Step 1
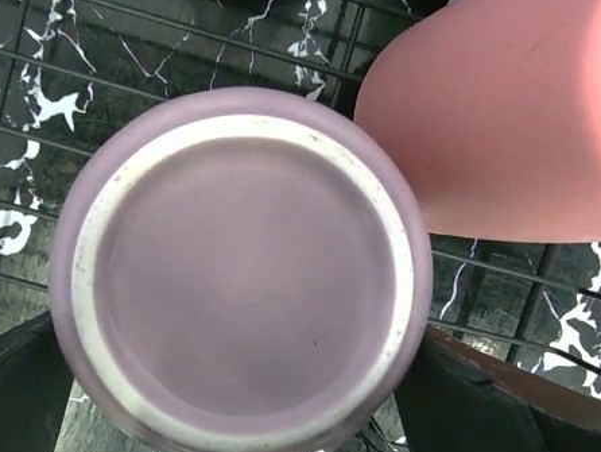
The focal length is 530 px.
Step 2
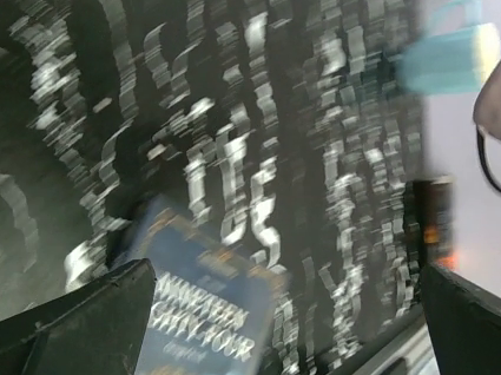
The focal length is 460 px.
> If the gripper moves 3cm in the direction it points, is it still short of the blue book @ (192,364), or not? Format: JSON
{"value": true}
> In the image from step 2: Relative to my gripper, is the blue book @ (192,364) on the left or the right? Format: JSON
{"value": "left"}
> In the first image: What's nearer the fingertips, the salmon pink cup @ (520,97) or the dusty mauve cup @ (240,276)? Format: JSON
{"value": "dusty mauve cup"}
